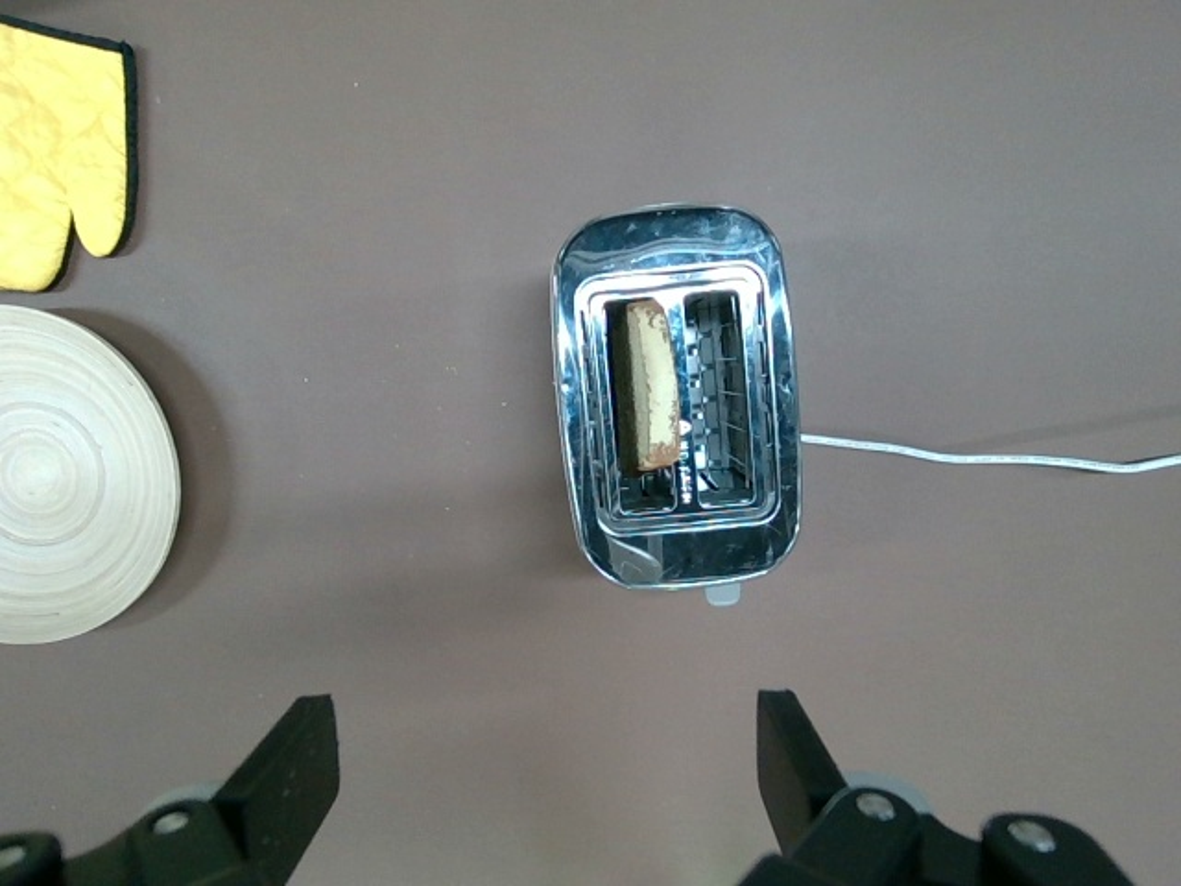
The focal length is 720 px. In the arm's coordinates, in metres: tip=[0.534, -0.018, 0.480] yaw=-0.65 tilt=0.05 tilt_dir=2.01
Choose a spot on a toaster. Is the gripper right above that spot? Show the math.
Toaster: at (779, 427)
Where the gripper would land: (596, 494)
Gap right in the picture ≈ 0.120 m
Gap up in the picture ≈ 0.042 m
Picture right, in the arm's axes = (cos(yaw), sin(yaw)) = (cos(-0.65), sin(-0.65)) = (0.796, -0.605)
Picture up, in the arm's axes = (-sin(yaw), cos(yaw)) = (0.605, 0.796)
Move = gap right × picture right + gap up × picture up = 0.120 × (0.796, -0.605) + 0.042 × (0.605, 0.796) = (0.121, -0.039) m
Target = tip + move = (0.534, -0.018) + (0.121, -0.039) = (0.655, -0.057) m
Distance to move = √(0.121² + (-0.039)²) = 0.127 m
Lined up (within 0.02 m)? 0.127 ≥ 0.02, so no
